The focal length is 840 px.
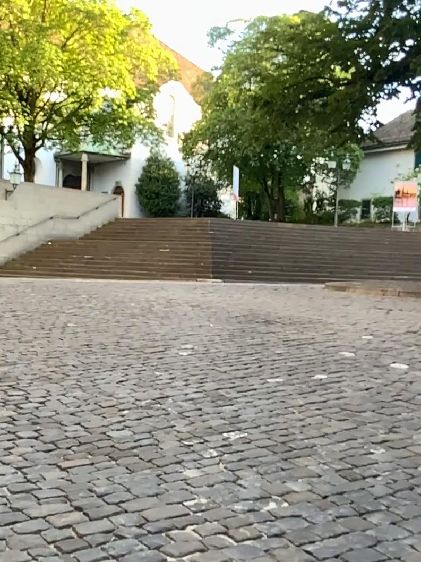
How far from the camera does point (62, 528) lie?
344cm

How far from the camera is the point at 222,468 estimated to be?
432cm

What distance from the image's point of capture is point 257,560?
324 cm

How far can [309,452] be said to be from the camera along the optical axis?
4.65 metres

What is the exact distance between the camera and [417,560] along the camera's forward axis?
329 centimetres

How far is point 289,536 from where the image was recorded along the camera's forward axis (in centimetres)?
348

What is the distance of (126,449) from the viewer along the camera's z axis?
4587mm
